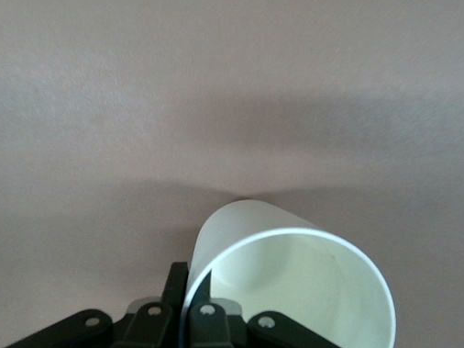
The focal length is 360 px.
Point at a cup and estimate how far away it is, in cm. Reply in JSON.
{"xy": [269, 259], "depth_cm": 20.7}
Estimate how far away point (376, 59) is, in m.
0.203
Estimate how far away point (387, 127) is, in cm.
20.8
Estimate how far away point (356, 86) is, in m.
0.205
